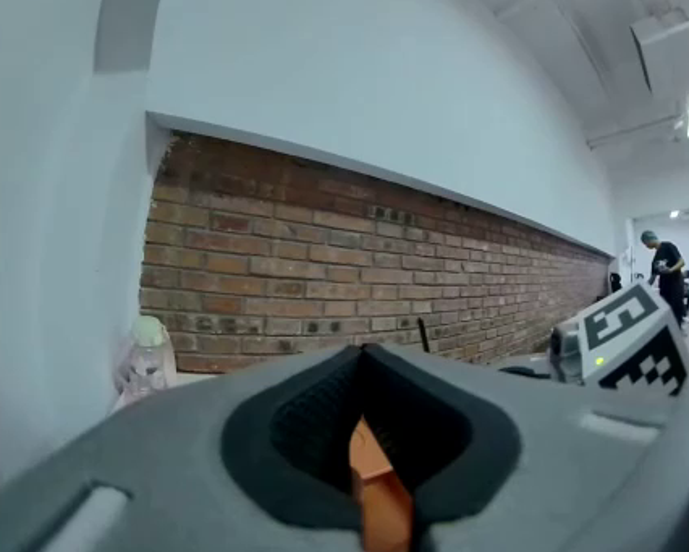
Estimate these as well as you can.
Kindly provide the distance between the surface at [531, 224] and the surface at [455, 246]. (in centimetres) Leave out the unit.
65.9
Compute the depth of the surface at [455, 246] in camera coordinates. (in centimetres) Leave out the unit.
105.2
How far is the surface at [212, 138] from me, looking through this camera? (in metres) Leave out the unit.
0.607
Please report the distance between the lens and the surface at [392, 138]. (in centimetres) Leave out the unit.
69.6
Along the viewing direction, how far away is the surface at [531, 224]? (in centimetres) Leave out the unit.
121.6
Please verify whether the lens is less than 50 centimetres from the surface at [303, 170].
no
